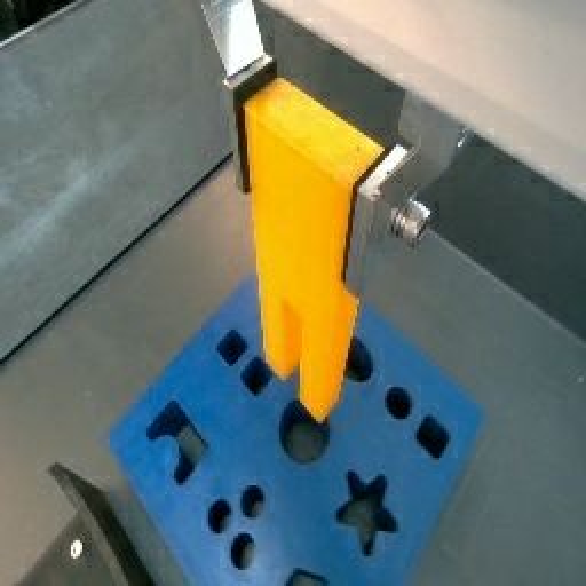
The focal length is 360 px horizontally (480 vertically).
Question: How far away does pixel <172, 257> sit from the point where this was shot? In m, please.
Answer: About 0.442 metres.

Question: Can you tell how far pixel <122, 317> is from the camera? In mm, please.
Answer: About 409 millimetres.

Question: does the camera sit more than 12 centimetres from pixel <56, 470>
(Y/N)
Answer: Y.

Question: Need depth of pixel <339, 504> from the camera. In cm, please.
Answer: About 27.0 centimetres.

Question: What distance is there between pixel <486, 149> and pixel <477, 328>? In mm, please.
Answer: About 141 millimetres.

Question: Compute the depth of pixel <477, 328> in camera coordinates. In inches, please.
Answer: About 15.1 inches.

